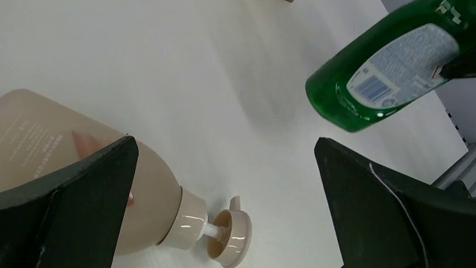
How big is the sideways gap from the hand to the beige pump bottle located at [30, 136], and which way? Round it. left: 12 centimeters
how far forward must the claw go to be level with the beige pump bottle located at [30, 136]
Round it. 3 centimeters
